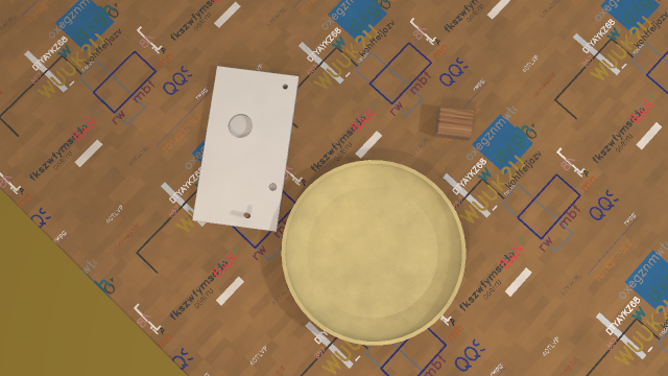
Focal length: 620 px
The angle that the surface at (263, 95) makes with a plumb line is 90°.
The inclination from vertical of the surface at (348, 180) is 59°.
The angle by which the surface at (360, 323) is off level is 27°.
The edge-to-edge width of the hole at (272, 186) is 0.8 cm.
